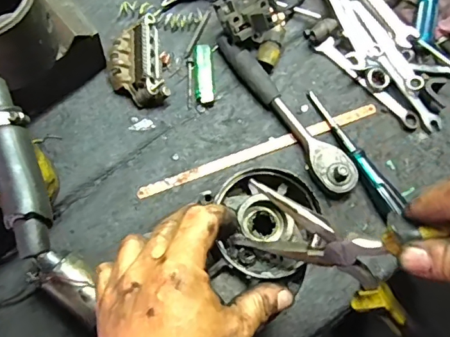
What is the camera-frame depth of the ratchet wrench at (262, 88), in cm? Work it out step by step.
Opposite edges: (222, 34), (349, 192)
Physical size across the view ≈ 24.4 cm
Apparent size = √((349 − 222)² + (192 − 34)²) = 203 px
Focal length ≈ 470 px
Depth = focal length × physical size / apparent size = 470 × 24.4 / 203 = 56.5 cm
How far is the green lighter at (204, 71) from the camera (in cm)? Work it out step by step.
Opposite edges: (201, 44), (206, 106)
Physical size across the view ≈ 7.7 cm
Apparent size = √((206 − 201)² + (106 − 44)²) = 62 px
Depth = focal length × physical size / apparent size = 470 × 7.7 / 62 = 58.4 cm
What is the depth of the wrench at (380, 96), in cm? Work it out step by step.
Opposite edges: (322, 42), (416, 129)
Physical size across the view ≈ 16.0 cm
Apparent size = √((416 − 322)² + (129 − 42)²) = 128 px
Depth = focal length × physical size / apparent size = 470 × 16.0 / 128 = 58.8 cm
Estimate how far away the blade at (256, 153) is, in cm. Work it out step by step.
Opposite edges: (137, 195), (375, 107)
Physical size across the view ≈ 30.6 cm
Apparent size = √((375 − 137)² + (195 − 107)²) = 254 px
Depth = focal length × physical size / apparent size = 470 × 30.6 / 254 = 56.6 cm
